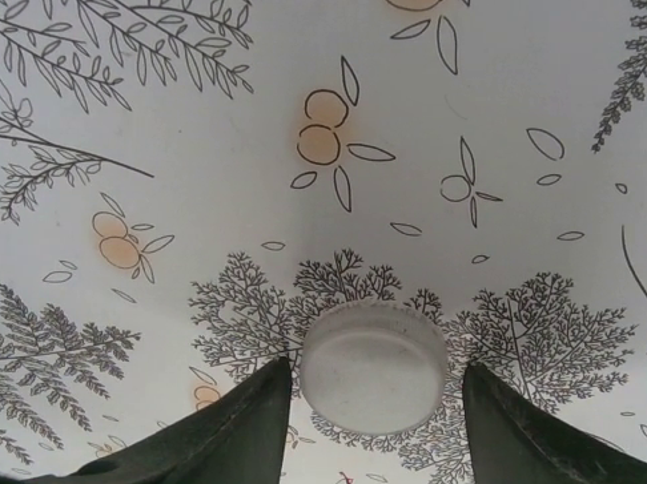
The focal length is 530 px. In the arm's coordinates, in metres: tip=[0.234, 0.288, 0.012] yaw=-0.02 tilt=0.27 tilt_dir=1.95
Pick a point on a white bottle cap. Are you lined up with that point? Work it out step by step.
White bottle cap: at (376, 367)
Going straight down, the gripper lands at: (375, 373)
Error right in the picture ≈ 0.001 m
Error up in the picture ≈ 0.011 m
Picture right, in the arm's axes = (cos(yaw), sin(yaw)) = (cos(-0.02), sin(-0.02)) = (1.000, -0.020)
Picture up, in the arm's axes = (-sin(yaw), cos(yaw)) = (0.020, 1.000)
Move = error right × picture right + error up × picture up = 0.001 × (1.000, -0.020) + 0.011 × (0.020, 1.000) = (0.001, 0.011) m
Target = tip + move = (0.234, 0.288) + (0.001, 0.011) = (0.235, 0.299) m
Length of the move = √(0.001² + 0.011²) = 0.011 m
Lined up (within 0.02 m)? 0.011 < 0.02, so yes
